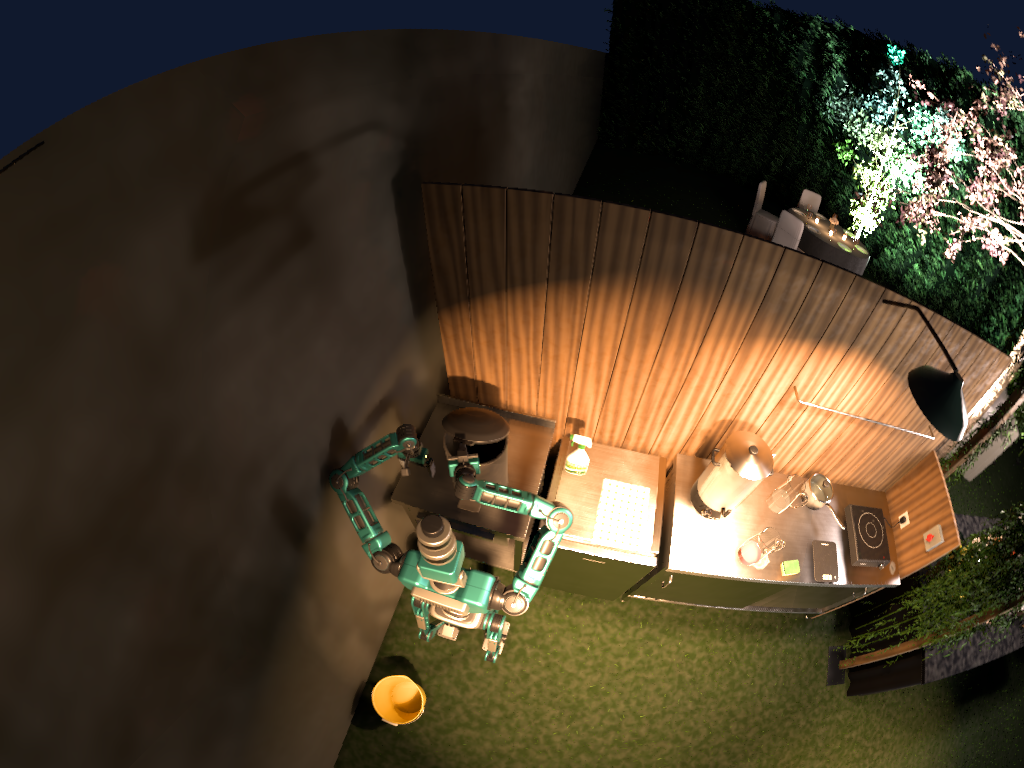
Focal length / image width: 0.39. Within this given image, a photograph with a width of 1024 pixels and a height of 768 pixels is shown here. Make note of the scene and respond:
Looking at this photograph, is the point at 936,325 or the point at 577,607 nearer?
the point at 936,325

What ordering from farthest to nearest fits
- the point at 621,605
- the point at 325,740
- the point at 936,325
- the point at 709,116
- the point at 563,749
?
the point at 709,116 → the point at 621,605 → the point at 563,749 → the point at 325,740 → the point at 936,325

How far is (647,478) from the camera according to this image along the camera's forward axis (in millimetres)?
1796

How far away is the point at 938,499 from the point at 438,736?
2.99 meters

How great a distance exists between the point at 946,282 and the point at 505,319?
27.983 ft

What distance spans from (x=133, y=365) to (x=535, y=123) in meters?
3.36

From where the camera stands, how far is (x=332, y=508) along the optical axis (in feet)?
4.28

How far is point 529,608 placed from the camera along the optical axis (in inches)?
83.71

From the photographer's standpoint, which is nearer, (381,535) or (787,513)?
(381,535)

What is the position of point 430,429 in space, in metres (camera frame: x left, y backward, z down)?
(0.404, -1.923, 0.226)

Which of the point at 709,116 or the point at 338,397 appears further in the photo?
the point at 709,116

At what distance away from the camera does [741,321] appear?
3.989 feet

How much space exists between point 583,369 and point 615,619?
159.9 centimetres

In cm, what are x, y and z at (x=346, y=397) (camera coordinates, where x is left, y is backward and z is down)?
(57.5, -129.2, 4.7)

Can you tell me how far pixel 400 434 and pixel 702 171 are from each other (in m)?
10.21

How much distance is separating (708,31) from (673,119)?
8.790ft

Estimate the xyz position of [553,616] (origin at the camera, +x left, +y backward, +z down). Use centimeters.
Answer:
(-25.0, -209.0, 140.0)

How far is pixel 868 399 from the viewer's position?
4.013 ft

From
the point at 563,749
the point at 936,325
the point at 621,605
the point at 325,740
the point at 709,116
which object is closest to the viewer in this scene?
the point at 936,325

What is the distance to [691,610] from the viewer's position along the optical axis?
2058mm

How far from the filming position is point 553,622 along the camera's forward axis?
2065 mm

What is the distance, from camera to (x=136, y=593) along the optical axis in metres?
0.48

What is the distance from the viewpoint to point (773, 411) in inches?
57.32
